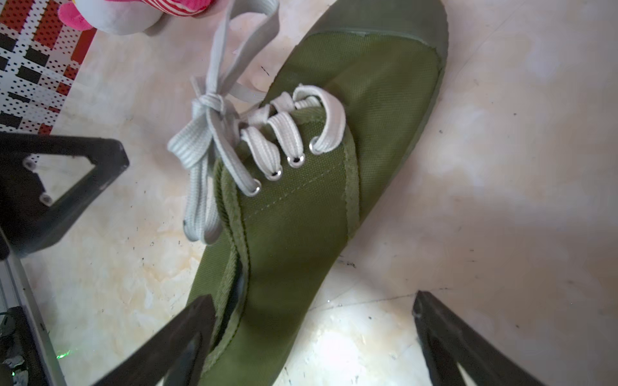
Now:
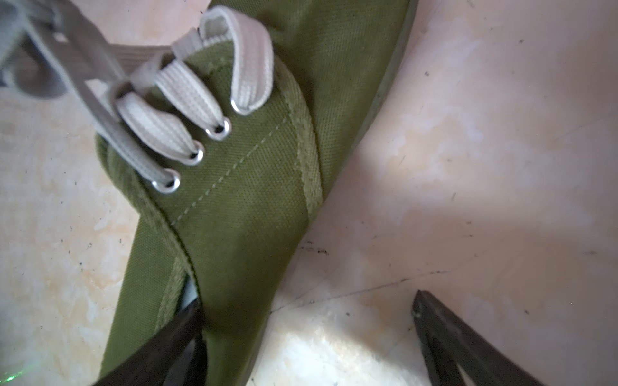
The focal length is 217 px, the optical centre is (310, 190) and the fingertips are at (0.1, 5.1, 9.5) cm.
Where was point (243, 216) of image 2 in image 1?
[298, 224]
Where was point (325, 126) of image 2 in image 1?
[366, 172]
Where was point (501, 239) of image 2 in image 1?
[497, 265]
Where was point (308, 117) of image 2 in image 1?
[356, 165]
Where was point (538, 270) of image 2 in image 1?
[527, 293]
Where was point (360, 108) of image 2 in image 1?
[392, 162]
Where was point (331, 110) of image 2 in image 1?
[371, 162]
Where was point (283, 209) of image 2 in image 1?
[330, 226]
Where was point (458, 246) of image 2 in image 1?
[462, 269]
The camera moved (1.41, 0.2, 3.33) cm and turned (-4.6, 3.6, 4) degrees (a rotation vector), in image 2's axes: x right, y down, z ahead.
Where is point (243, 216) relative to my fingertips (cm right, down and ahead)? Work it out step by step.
In image 1: (298, 224)
Lens distortion: small
Corrected for the turn = (298, 224) rotated by (4.6, -3.6, -4) degrees = (286, 208)
Parallax in x = 286 - 243 = 43 px
Pixels from centre = 286 - 310 = -24 px
Depth = (focal length * move right - pixels from centre * move ahead) / parallax = (217 * 1.41 - (-24) * 3.33) / 43 = (305.97 - (-79.92)) / 43 = 385.89 / 43 = 9.0 cm
Right of the camera = (x - centre x) * depth / focal length = (243 - 310) * 9.0 / 217 = -2.8 cm
Down from the camera = (y - centre y) * depth / focal length = (216 - 190) * 9.0 / 217 = 1.1 cm
From the fingertips = (right, down, depth) - fingertips = (-2.8, 1.1, 9.0) - (0.1, 5.1, 9.5) = (-2.9, -4.0, -0.5) cm
Between the fingers? no
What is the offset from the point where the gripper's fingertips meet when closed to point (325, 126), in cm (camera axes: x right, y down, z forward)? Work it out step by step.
In image 1: (366, 172)
Lens distortion: small, but non-square pixels can throw off triangulation
Estimated depth: about 8.8 cm
Right of the camera: about 0.6 cm
Down from the camera: about -2.4 cm
From the fingertips = (right, down, depth) - fingertips = (0.6, -2.4, 8.8) - (0.1, 5.1, 9.5) = (0.5, -7.5, -0.7) cm
Between the fingers? no
